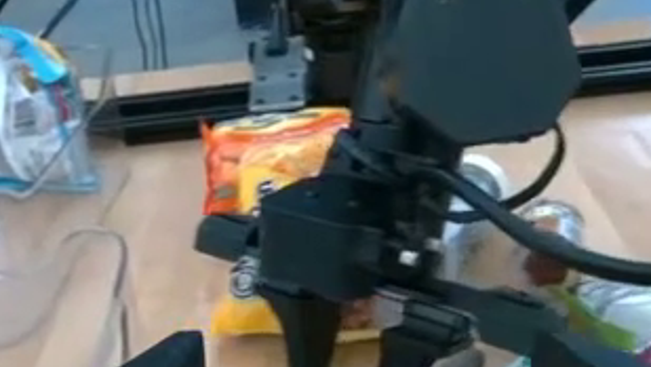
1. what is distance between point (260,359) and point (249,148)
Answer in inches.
6.8
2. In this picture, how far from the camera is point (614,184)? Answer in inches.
20.0
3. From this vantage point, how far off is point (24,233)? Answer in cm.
52.0
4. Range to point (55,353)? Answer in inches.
15.9
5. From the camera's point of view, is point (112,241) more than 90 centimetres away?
nope
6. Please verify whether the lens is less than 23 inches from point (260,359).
yep
